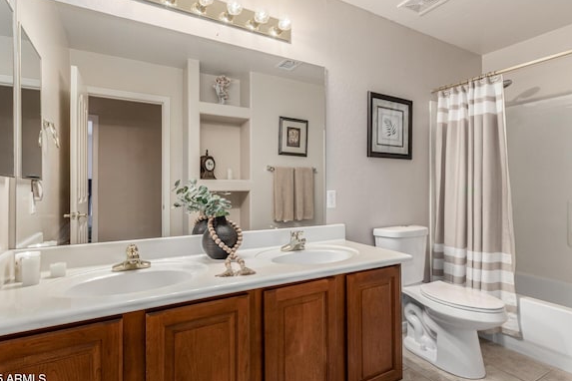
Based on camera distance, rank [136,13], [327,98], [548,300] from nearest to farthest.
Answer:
[136,13], [327,98], [548,300]

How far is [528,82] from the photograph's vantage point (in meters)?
2.67

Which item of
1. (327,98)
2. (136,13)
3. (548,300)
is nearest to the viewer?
(136,13)

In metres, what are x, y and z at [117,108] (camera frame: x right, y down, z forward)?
(-0.79, -0.39, 1.48)

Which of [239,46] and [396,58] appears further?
[396,58]

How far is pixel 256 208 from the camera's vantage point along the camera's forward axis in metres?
1.81

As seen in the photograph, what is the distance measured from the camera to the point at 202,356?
110 cm

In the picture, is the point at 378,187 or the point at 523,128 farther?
the point at 523,128

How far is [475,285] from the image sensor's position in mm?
2169

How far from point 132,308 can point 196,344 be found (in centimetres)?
26

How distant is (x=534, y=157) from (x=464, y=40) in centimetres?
119

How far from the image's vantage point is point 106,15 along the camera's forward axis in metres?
1.44

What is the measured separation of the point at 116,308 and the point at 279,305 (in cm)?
58

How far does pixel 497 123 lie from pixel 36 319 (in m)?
2.57

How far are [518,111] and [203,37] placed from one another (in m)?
2.77

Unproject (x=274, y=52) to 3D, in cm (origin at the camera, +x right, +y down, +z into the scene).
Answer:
(-7, -83, 185)

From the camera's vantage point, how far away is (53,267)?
1.22 meters

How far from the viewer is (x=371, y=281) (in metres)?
1.50

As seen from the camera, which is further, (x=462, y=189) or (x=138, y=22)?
(x=462, y=189)

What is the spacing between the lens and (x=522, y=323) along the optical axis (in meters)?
2.02

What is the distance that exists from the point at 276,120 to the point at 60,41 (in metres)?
1.07

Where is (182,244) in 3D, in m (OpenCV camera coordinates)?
(-0.52, 0.27, 1.58)

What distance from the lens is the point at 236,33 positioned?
1745 mm
